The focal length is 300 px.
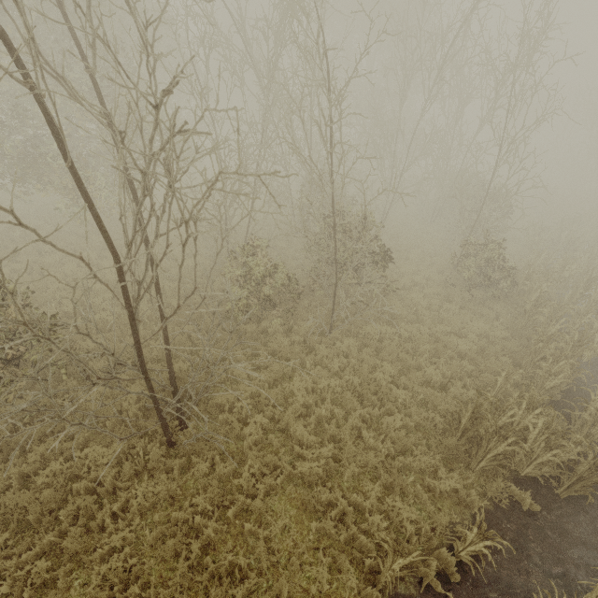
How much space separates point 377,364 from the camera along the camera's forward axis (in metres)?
9.55

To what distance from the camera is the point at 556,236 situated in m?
18.5

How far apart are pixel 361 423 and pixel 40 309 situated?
10.8 m

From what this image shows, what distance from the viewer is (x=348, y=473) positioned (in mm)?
6348

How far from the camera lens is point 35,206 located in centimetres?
1770

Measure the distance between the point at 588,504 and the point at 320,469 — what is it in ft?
19.7

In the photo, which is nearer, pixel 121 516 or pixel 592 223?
pixel 121 516

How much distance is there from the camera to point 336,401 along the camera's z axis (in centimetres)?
827

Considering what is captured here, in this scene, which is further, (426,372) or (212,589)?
(426,372)

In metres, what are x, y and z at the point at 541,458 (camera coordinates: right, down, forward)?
(5.20, 3.42, 6.41)

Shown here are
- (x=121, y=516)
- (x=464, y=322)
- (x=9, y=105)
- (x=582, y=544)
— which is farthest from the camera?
(x=9, y=105)

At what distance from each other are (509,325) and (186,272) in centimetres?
1347

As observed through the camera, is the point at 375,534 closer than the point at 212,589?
No

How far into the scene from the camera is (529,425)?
6367 millimetres

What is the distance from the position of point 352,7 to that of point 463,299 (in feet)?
89.3

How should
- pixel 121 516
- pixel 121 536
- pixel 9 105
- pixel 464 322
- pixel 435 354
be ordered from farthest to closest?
pixel 9 105 > pixel 464 322 > pixel 435 354 > pixel 121 516 > pixel 121 536

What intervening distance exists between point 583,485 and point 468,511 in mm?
2393

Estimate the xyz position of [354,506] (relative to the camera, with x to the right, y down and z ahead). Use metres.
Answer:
(1.14, 4.25, 6.11)

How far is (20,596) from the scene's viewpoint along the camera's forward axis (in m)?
4.62

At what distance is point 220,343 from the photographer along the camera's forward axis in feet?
30.8

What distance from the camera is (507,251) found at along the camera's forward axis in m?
17.7

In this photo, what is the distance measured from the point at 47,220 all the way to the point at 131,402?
14449 millimetres
